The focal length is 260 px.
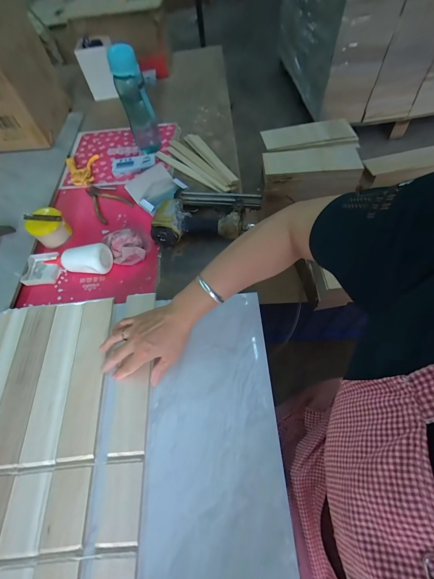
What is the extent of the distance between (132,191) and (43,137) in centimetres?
38.3

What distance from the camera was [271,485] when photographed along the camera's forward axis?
360 millimetres

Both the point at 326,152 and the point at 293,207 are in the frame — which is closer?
the point at 293,207

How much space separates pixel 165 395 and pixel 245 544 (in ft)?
0.710

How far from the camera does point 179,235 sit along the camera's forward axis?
0.580 metres

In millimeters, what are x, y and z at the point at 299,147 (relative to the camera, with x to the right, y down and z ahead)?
(257, -446, 818)

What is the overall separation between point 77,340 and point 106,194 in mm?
427

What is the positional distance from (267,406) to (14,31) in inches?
42.80

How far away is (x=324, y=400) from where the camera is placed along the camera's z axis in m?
0.466

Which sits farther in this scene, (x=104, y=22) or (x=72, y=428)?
(x=104, y=22)

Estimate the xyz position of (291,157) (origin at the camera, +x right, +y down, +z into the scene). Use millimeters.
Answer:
(239, -425, 841)

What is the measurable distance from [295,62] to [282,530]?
2660 mm

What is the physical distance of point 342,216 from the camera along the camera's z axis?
0.891 feet

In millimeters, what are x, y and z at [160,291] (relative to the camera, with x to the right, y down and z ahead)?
(-120, 4, 555)

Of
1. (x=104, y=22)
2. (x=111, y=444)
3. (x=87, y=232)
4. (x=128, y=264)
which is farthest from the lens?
(x=104, y=22)

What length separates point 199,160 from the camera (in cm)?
74.1

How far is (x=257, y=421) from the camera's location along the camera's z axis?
40.5 centimetres

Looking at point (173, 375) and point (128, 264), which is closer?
point (173, 375)

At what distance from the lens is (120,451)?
391mm

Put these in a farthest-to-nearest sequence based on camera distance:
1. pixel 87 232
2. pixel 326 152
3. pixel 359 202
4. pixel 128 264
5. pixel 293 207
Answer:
pixel 326 152
pixel 87 232
pixel 128 264
pixel 293 207
pixel 359 202

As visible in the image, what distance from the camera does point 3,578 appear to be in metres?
0.329

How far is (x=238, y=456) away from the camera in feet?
1.256
